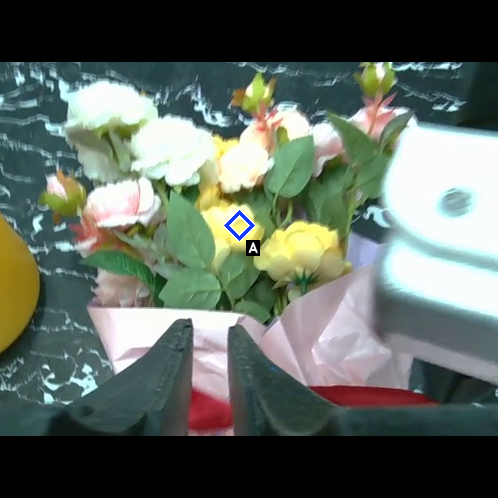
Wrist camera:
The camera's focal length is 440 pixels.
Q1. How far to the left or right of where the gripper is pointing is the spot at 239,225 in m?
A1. Measured left/right from the fingertips, the spot at 239,225 sits 0.019 m right.

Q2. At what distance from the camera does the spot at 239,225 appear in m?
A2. From the viewpoint of this photo, the spot at 239,225 is 0.306 m away.

